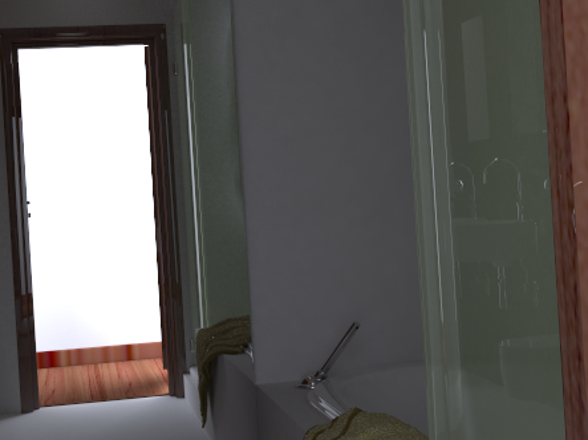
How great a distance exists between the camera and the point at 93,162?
373cm

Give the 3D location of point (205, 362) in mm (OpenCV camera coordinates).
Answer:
(-286, 458, 3806)

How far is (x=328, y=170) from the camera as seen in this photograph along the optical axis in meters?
3.90

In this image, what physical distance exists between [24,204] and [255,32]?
36.5 inches

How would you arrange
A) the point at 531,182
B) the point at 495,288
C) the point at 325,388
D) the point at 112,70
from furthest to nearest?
the point at 112,70
the point at 325,388
the point at 495,288
the point at 531,182

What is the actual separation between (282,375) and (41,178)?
1.01 meters

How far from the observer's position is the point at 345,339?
145 inches

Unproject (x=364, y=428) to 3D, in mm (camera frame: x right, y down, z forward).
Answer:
(168, 497, 2819)

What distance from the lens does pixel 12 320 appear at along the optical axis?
12.1 feet

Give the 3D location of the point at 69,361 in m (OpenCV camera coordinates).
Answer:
(-0.70, 0.44, 3.72)

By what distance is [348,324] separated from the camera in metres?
3.92

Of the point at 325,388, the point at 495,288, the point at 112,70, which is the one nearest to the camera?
the point at 495,288

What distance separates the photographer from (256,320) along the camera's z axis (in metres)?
3.86

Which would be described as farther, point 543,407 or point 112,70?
point 112,70

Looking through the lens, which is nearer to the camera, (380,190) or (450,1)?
(450,1)

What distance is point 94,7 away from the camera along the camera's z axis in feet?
12.2

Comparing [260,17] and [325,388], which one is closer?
[325,388]

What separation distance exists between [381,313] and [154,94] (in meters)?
1.04

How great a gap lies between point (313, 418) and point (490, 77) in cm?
167

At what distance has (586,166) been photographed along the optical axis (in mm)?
1162

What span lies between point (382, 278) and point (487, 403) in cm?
205

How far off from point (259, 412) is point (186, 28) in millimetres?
1263

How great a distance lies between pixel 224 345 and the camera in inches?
150
